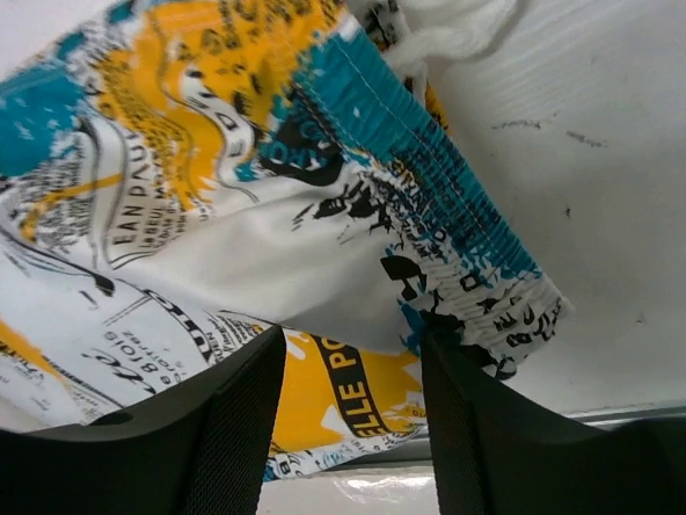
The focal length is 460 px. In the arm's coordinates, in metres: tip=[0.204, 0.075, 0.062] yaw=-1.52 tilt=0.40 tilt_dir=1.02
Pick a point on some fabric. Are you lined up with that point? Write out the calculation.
Fabric: at (220, 174)
Where the gripper would land: (353, 333)
Offset right in the image ≈ -0.054 m
Offset up in the image ≈ 0.041 m
Image right, in the arm's axes = (cos(yaw), sin(yaw)) = (cos(-1.52), sin(-1.52)) = (0.051, -0.999)
Image up, in the arm's axes = (-sin(yaw), cos(yaw)) = (0.999, 0.051)
Move = offset right × image right + offset up × image up = -0.054 × (0.051, -0.999) + 0.041 × (0.999, 0.051) = (0.038, 0.056) m
New position = tip + move = (0.204, 0.075) + (0.038, 0.056) = (0.242, 0.131) m
Length of the move = √(0.038² + 0.056²) = 0.068 m
Lined up (within 0.02 m)? 0.068 ≥ 0.02, so no
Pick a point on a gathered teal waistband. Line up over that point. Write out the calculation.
Gathered teal waistband: at (487, 273)
Where the gripper would land: (353, 333)
Offset right in the image ≈ 0.037 m
Offset up in the image ≈ 0.026 m
Image right, in the arm's axes = (cos(yaw), sin(yaw)) = (cos(-1.52), sin(-1.52)) = (0.051, -0.999)
Image up, in the arm's axes = (-sin(yaw), cos(yaw)) = (0.999, 0.051)
Move = offset right × image right + offset up × image up = 0.037 × (0.051, -0.999) + 0.026 × (0.999, 0.051) = (0.028, -0.036) m
New position = tip + move = (0.204, 0.075) + (0.028, -0.036) = (0.232, 0.039) m
Length of the move = √(0.028² + (-0.036)²) = 0.046 m
Already lined up (within 0.02 m)? 0.046 ≥ 0.02, so no
